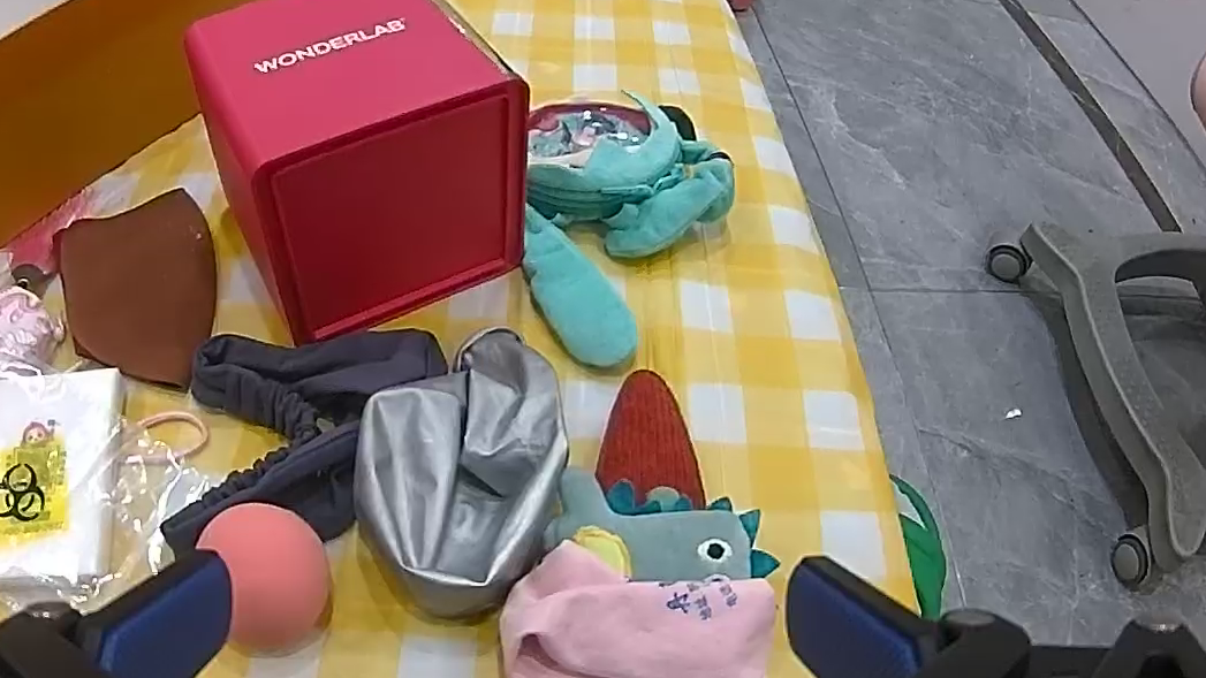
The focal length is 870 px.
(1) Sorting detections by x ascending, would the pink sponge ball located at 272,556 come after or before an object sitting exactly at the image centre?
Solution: Before.
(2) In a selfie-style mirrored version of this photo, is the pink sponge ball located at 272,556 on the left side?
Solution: No.
